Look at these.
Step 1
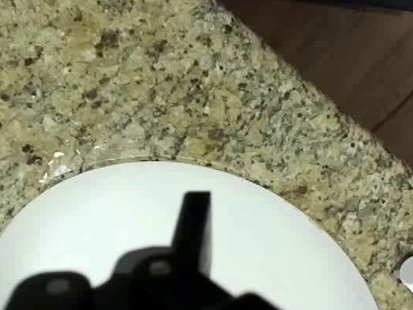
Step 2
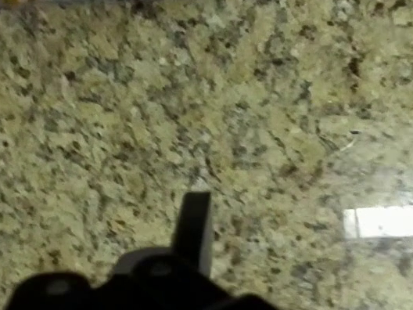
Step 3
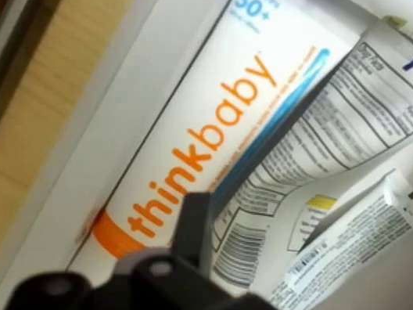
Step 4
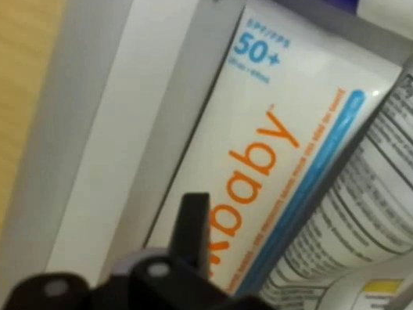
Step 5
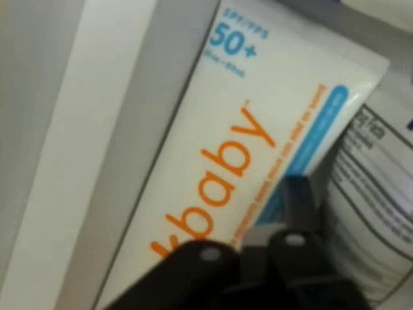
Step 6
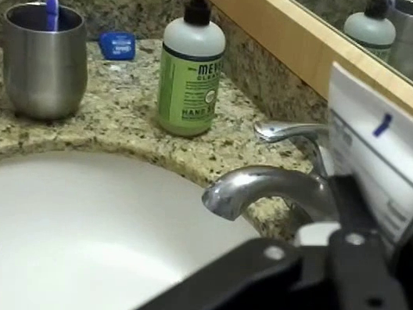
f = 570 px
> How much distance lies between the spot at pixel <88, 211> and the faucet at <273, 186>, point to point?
About 224 mm.
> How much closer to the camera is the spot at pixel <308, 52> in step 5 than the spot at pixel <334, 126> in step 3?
47 mm.
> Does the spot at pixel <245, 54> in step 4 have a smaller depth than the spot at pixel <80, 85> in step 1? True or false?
True.
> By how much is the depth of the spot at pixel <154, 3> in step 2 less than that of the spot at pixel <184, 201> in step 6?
179 mm.
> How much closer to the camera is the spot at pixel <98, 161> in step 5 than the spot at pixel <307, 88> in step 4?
37 mm.
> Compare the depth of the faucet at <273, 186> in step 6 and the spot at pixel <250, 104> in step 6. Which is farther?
The spot at pixel <250, 104> in step 6.
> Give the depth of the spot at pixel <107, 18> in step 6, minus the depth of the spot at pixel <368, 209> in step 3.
578 mm.
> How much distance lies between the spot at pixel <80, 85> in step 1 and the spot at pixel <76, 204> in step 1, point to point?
About 106 mm.
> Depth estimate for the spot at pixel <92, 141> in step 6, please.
About 637 mm.
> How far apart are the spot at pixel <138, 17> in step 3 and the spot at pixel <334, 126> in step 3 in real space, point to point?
About 82 mm.
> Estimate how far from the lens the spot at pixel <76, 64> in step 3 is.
About 175 mm.
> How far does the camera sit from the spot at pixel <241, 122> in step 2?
About 441 mm.
